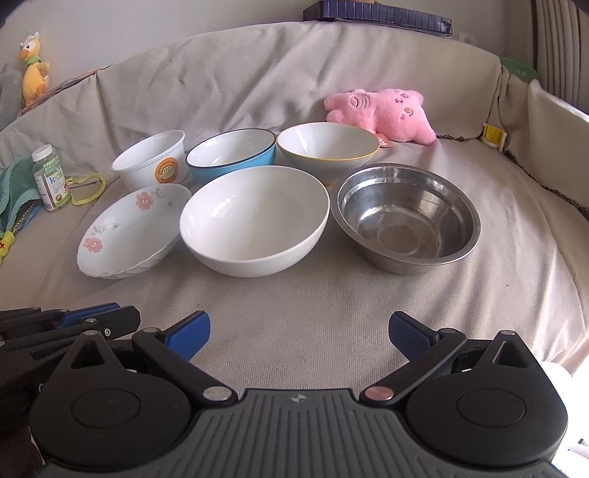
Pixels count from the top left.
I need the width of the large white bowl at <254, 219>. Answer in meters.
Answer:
Maybe 0.154 meters.
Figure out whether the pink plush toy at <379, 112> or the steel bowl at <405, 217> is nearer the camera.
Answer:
The steel bowl.
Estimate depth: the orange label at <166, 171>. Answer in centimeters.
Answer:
40.3 centimeters from the camera.
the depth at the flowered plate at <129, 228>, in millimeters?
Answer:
The camera is 368 millimeters from the flowered plate at <129, 228>.
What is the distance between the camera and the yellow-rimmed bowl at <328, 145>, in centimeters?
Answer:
About 44.0 centimeters.
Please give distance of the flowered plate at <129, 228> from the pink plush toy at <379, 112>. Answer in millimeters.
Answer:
It's about 521 millimeters.
